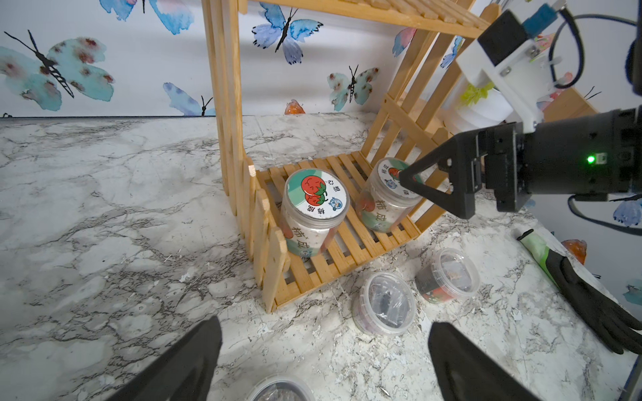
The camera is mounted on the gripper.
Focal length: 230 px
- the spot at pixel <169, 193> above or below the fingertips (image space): above
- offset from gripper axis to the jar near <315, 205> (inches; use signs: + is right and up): -0.4, -1.3
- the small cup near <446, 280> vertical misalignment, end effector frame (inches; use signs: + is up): -5.4
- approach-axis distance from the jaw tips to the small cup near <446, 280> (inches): 6.6
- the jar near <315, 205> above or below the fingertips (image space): above
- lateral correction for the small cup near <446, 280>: right
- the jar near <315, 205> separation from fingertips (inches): 6.9
